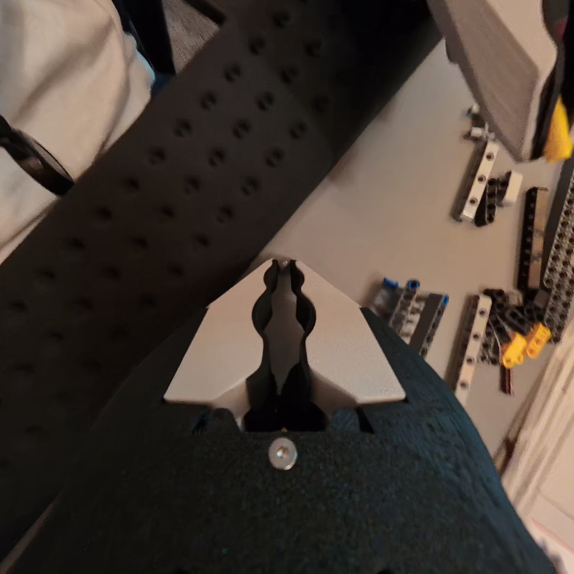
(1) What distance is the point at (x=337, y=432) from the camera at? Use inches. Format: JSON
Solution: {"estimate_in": 2.2}
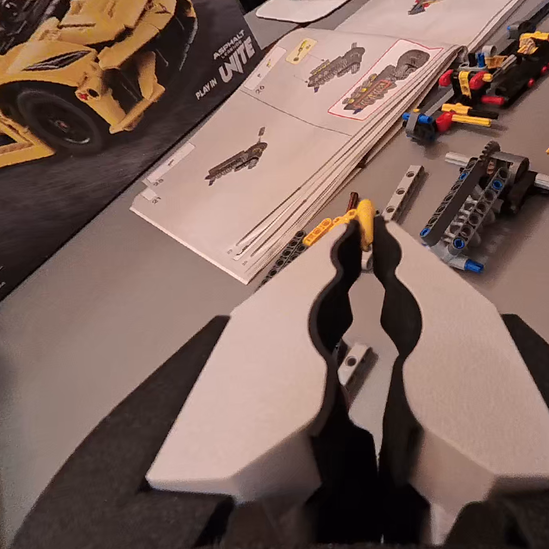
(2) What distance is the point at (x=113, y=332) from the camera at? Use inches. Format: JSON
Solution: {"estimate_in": 12.9}
